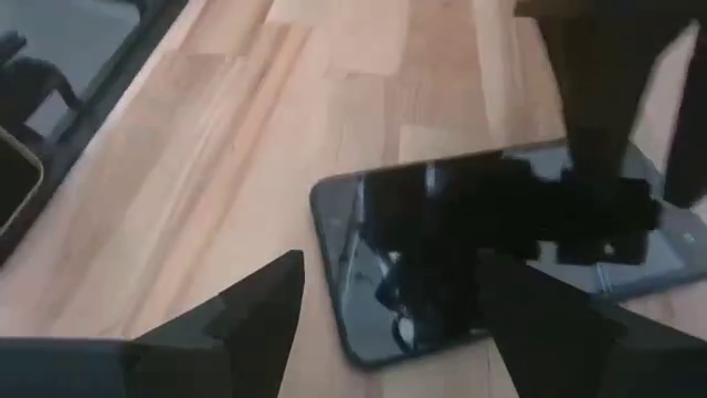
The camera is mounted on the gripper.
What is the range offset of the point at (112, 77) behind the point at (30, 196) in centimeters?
4.7 cm
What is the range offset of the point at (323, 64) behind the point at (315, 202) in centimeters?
5.7 cm
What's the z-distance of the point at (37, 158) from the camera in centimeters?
13.6 cm
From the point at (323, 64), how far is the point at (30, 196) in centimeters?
14.3 cm
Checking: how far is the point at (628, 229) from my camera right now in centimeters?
13.9 cm
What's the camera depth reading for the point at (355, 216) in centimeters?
13.4 cm
